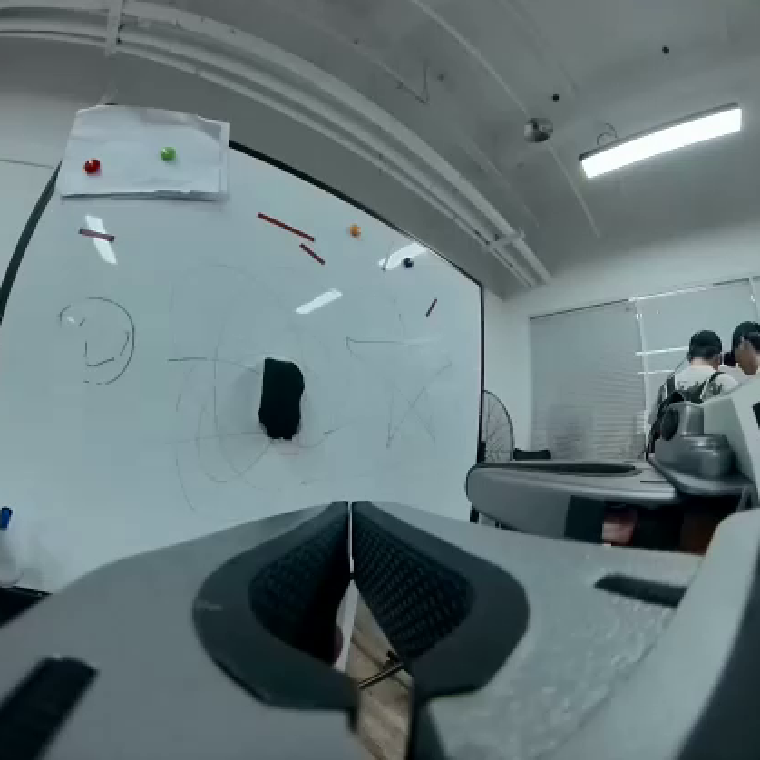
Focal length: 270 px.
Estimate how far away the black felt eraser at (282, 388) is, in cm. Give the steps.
Actual size ≈ 13.2 cm
Endpoints: (277, 438), (285, 361)
Apparent size = √((285 − 277)² + (438 − 361)²) = 77 px
Distance = focal length × actual size / apparent size = 270 × 13.2 / 77 = 46.3 cm
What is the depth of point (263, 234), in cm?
49.5
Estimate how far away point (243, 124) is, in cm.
129.7
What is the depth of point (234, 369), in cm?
44.9
